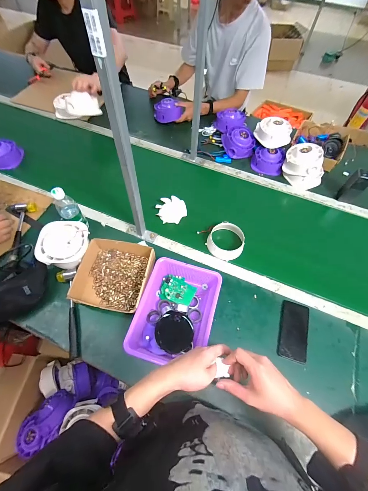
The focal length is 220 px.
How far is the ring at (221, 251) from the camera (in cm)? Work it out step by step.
Edge pixels: (225, 221), (225, 261)
Actual size across the line of sight ≈ 13.6 cm
Size in pixels = 261 - 221 = 40 px
Distance from the camera = focal length × actual size / size in pixels = 220 × 13.6 / 40 = 74.8 cm
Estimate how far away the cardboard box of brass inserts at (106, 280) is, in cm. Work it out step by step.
Edge pixels: (123, 241), (100, 309)
Actual size across the line of sight ≈ 21.8 cm
Size in pixels = √((123 - 100)² + (309 - 241)²) = 72 px
Distance from the camera = focal length × actual size / size in pixels = 220 × 21.8 / 72 = 66.6 cm
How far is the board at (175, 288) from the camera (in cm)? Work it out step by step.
Edge pixels: (160, 285), (195, 295)
Actual size across the line of sight ≈ 10.8 cm
Size in pixels = √((195 - 160)² + (295 - 285)²) = 36 px
Distance from the camera = focal length × actual size / size in pixels = 220 × 10.8 / 36 = 66.0 cm
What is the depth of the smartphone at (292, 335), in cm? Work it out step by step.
Edge pixels: (296, 303), (291, 360)
Actual size across the line of sight ≈ 16.7 cm
Size in pixels = √((296 - 291)² + (360 - 303)²) = 57 px
Distance from the camera = focal length × actual size / size in pixels = 220 × 16.7 / 57 = 64.5 cm
